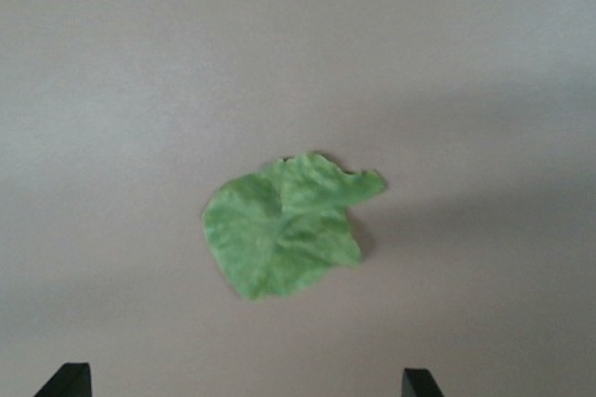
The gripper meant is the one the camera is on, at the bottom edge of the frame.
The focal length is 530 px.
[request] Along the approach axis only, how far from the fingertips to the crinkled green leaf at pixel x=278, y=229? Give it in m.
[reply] The crinkled green leaf at pixel x=278, y=229 is 0.221 m ahead.
